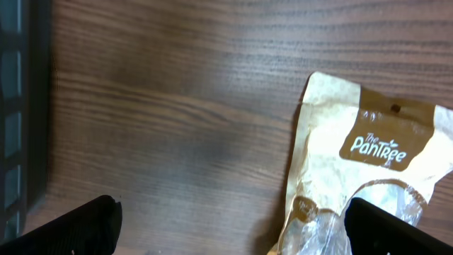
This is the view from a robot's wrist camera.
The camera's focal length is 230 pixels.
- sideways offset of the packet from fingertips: right by 126 mm
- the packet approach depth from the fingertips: 96 mm
